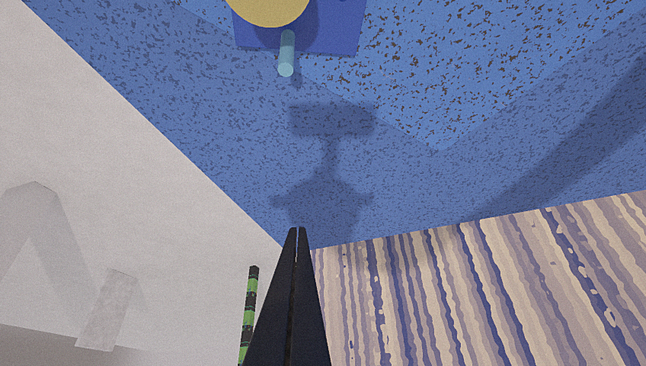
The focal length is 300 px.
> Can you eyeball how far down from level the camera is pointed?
roughly 37°
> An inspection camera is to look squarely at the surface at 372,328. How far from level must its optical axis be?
roughly 0°
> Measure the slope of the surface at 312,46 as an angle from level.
roughly 0°
